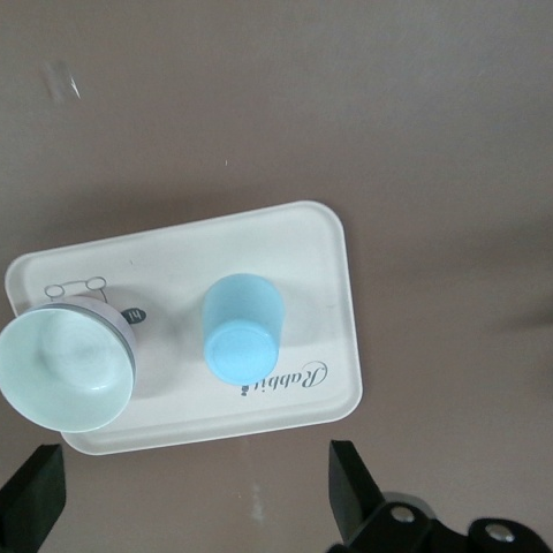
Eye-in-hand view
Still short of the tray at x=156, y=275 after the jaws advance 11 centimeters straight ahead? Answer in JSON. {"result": true}
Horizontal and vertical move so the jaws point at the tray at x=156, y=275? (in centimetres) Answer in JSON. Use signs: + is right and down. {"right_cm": -5.4, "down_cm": -4.6}
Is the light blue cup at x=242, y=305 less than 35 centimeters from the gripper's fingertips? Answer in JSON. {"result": true}
